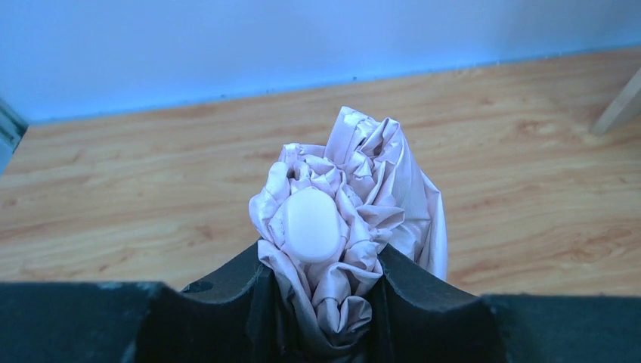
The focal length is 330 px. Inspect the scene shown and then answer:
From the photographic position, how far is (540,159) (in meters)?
0.425

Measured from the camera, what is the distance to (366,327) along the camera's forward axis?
92 millimetres

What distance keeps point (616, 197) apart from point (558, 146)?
0.091 m

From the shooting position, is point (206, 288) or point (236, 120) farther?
point (236, 120)

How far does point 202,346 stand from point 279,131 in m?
0.444

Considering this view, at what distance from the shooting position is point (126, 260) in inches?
14.21

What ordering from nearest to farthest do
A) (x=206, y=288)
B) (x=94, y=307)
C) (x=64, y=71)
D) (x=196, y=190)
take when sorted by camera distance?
(x=94, y=307), (x=206, y=288), (x=196, y=190), (x=64, y=71)

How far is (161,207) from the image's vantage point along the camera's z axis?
402 mm

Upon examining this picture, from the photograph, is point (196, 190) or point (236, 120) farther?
point (236, 120)

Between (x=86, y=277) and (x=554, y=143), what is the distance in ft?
1.965

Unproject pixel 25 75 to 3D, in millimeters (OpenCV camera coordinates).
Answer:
(-439, -160, 471)

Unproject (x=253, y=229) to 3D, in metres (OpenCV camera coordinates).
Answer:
(-0.084, 0.052, 0.379)

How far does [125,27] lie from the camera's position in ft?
1.453

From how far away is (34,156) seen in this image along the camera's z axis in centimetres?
46.5

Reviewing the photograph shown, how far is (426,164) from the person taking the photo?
427 millimetres

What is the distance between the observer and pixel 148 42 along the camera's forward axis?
0.464m

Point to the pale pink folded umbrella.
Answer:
(355,205)

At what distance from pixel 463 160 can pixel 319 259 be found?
1.276 feet
